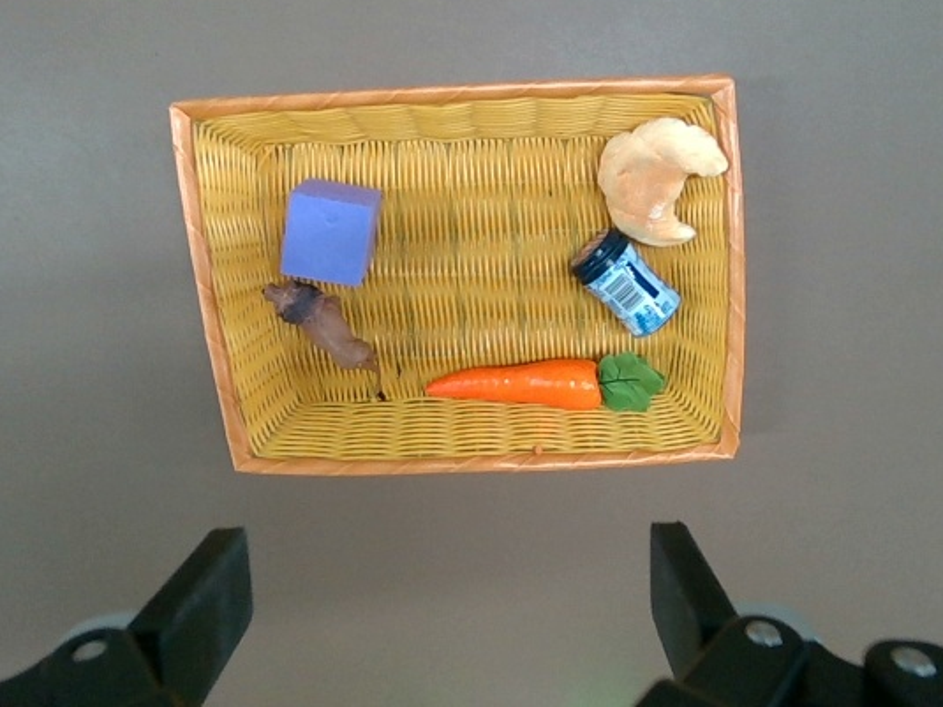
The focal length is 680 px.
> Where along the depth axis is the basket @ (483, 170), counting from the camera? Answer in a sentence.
From the viewpoint of this photo, the basket @ (483, 170) is 533 mm away.
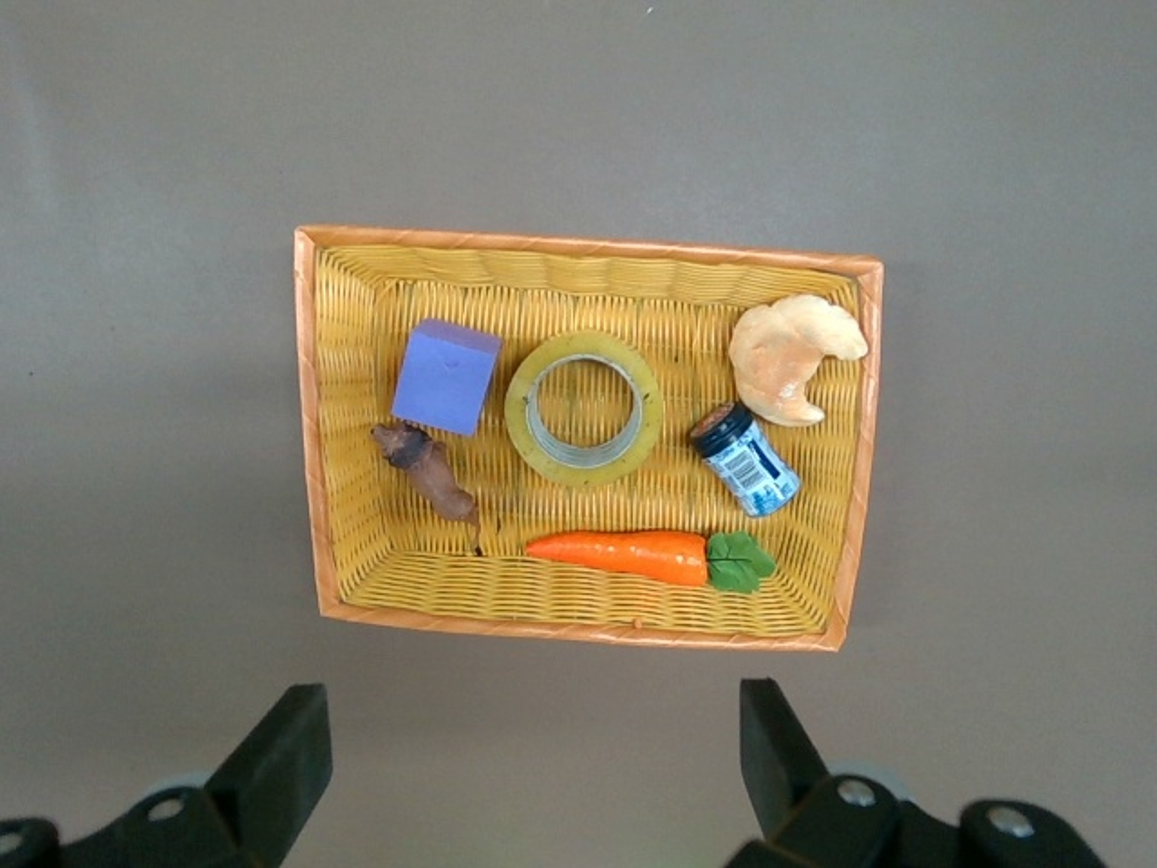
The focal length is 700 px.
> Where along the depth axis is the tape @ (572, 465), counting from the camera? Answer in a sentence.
From the viewpoint of this photo, the tape @ (572, 465) is 505 mm away.
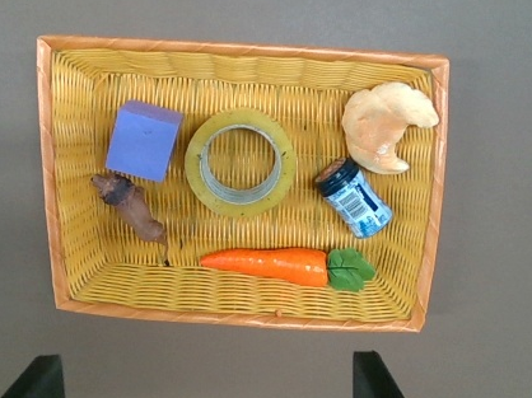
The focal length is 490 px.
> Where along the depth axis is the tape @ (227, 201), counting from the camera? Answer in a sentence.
From the viewpoint of this photo, the tape @ (227, 201) is 507 mm away.
